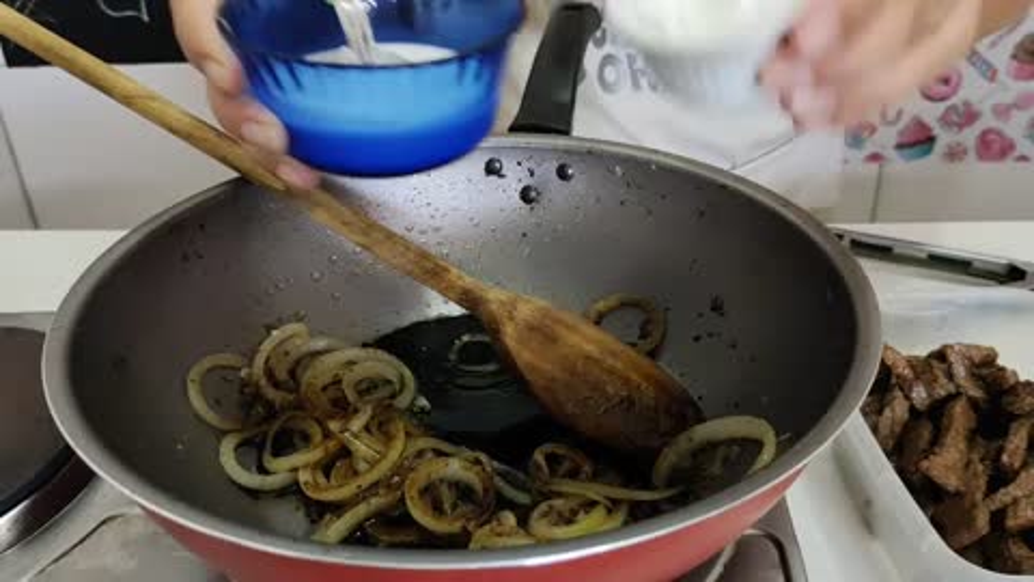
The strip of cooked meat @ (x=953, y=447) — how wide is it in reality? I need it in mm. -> 13
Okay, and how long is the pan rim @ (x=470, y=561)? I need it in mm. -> 305
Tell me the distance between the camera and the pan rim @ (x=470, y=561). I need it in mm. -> 632
